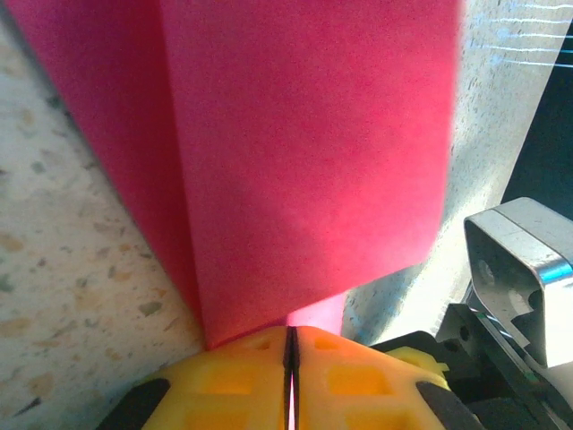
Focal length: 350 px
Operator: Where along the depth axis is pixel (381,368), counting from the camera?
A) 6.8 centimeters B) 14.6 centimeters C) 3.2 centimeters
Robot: A)
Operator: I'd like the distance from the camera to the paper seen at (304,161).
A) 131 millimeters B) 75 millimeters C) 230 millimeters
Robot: B)
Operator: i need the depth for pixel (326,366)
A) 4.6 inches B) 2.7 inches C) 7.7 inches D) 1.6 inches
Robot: B)
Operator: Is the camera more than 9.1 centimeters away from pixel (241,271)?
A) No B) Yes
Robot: A)
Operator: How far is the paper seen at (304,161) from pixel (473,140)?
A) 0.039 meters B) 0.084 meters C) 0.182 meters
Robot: C)
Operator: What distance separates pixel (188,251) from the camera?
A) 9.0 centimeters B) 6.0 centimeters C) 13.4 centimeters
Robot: B)
